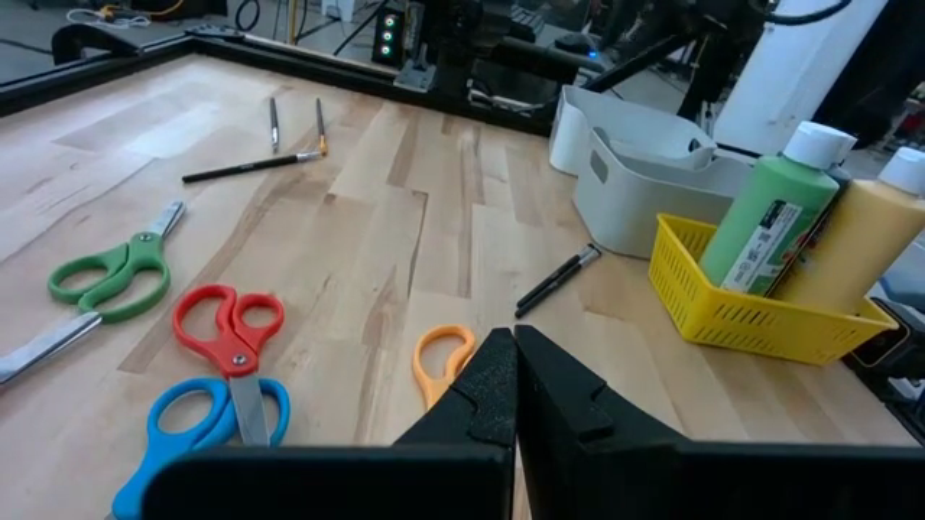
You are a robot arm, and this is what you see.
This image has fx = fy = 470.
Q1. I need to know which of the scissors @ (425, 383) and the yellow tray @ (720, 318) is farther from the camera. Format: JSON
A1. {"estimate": "yellow tray"}

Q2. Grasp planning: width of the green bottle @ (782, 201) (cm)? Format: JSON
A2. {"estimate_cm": 4.7}

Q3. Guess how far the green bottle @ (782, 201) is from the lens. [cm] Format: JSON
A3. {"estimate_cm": 29.1}

